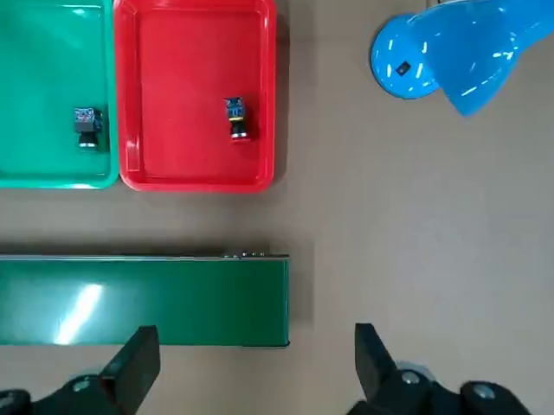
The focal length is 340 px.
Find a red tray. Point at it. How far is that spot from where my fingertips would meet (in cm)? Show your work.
Where the fingertips would meet: at (259, 326), depth ≈ 15.6 cm
Red tray: at (189, 55), depth ≈ 57.3 cm
Forward = object depth − fingertip depth = 57.3 − 15.6 = 41.7 cm
Right of the fingertips ≈ -14.4 cm
Down from the fingertips ≈ -31.9 cm
Distance = √(forward² + right² + down²) = √(41.7² + (-14.4)² + (-31.9)²) = 54.4 cm
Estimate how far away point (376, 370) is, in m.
0.106
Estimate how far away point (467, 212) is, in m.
0.612
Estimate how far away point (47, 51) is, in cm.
57.1
